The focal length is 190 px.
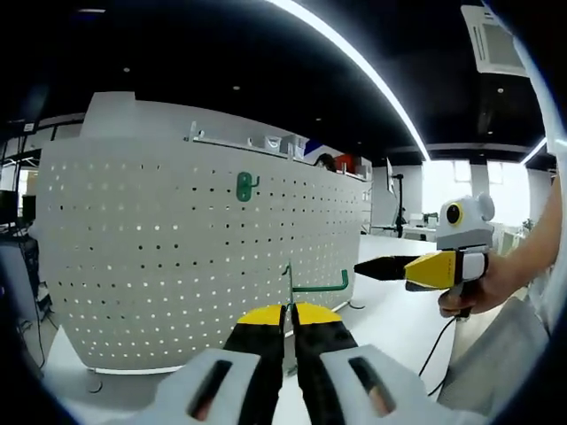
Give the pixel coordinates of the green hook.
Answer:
[318, 289]

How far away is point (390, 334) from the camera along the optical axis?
1.094 ft

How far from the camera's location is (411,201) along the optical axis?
4.355 m

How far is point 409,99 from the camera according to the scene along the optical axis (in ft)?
7.102

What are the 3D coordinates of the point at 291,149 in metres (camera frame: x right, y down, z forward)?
(0.096, -1.041, 2.770)

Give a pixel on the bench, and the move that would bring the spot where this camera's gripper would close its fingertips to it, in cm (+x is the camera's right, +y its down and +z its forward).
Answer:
(390, 310), offset (31.4, 22.9, 32.0)

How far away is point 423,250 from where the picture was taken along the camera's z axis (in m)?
1.167

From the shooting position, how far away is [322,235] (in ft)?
1.333

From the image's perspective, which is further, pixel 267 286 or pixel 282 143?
pixel 282 143

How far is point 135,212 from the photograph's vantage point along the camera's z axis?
7.13 inches

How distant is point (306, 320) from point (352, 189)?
1.468 ft

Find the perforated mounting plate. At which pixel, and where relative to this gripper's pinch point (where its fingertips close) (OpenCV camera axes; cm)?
[177,239], offset (-14.2, -2.0, 9.6)

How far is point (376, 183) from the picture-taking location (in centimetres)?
488.3

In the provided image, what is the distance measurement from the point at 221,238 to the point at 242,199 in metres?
0.067

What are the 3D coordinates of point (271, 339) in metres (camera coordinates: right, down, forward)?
(-0.006, 0.052, 0.067)

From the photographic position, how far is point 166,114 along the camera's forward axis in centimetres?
202.2

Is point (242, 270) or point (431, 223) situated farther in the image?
point (431, 223)

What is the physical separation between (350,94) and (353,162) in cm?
214.3

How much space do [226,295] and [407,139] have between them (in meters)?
4.886

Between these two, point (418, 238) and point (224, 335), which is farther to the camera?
point (418, 238)
